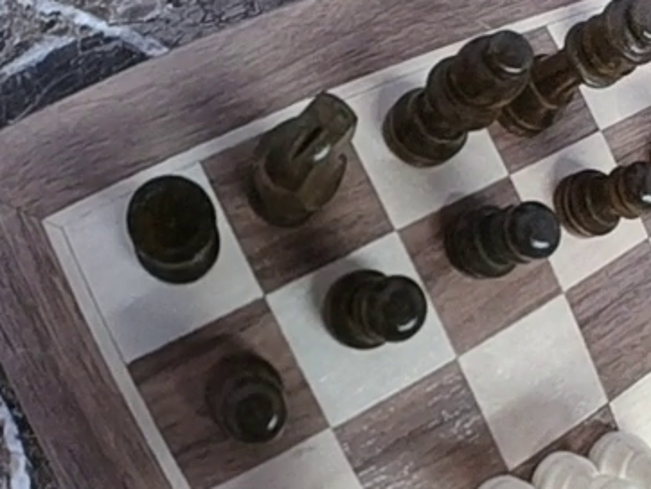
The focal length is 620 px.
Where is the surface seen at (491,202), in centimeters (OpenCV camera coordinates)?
(3.7, -0.9, 13.4)

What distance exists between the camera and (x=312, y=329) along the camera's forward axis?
0.402 feet

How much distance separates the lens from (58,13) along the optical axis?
143 mm

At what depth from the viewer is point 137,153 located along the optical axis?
0.12m

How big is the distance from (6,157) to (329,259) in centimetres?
7.0

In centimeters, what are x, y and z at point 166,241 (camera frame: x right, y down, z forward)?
(-2.4, 0.0, 9.0)

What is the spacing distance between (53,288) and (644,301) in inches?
5.33

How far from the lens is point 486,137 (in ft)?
0.44

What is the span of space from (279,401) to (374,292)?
0.02 meters

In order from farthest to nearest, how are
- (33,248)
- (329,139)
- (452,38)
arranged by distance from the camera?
1. (452,38)
2. (33,248)
3. (329,139)

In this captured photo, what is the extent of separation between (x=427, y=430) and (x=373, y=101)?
2.79 inches

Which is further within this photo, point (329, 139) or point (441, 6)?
point (441, 6)

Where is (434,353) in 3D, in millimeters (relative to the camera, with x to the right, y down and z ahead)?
(23, 23, 127)

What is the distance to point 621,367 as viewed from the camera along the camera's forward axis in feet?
0.45

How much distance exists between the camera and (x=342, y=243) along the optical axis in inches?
4.96

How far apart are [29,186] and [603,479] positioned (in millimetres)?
130

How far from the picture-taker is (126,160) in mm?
119

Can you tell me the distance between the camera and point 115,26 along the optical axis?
0.15 m

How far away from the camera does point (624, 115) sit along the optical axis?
0.14m

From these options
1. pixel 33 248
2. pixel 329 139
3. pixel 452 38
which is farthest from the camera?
pixel 452 38

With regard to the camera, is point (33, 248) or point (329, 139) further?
point (33, 248)

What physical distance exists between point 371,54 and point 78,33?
7.5cm
